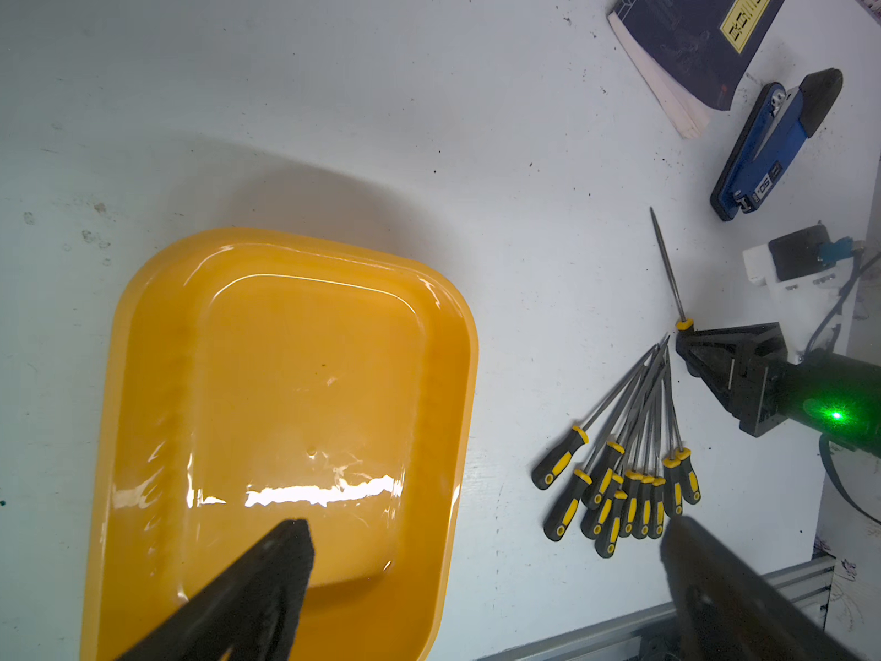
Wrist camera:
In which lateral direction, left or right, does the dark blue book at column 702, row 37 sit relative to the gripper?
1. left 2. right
2. right
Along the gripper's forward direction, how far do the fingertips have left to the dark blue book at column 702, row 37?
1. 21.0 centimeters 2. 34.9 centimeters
2. 34.9 centimeters
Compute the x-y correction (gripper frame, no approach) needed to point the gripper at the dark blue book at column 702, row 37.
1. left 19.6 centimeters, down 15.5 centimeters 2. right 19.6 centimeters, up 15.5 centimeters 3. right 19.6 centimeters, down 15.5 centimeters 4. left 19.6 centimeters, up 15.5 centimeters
2. right 19.6 centimeters, up 15.5 centimeters
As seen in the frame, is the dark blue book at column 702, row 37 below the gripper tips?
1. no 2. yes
1. no
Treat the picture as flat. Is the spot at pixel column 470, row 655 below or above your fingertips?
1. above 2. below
2. below
